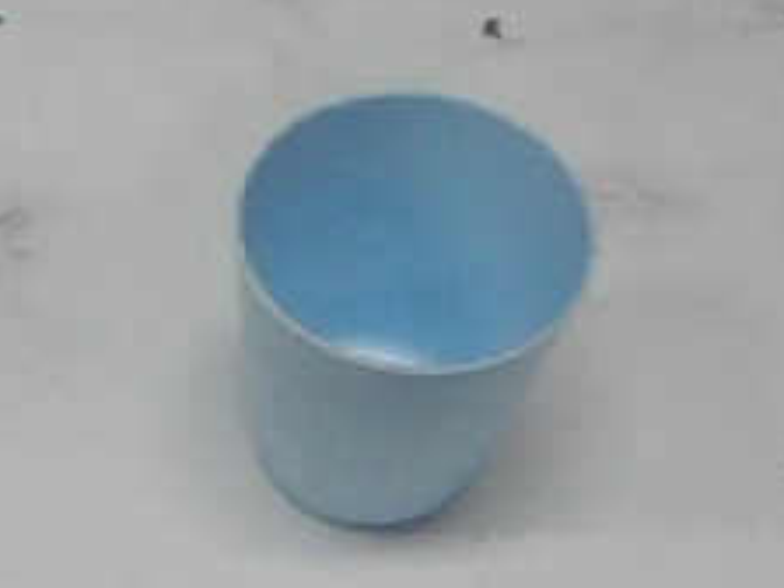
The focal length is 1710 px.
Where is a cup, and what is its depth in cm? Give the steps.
Pixel: (418, 243)
Edges: (416, 96), (416, 519)
Apparent size = 519 - 96 = 423 px
Physical size ≈ 9.8 cm
Depth = focal length * physical size / apparent size = 1710 * 9.8 / 423 = 39.6 cm
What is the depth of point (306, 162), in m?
0.381
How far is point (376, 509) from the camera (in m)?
0.403
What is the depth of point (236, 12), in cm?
50.3
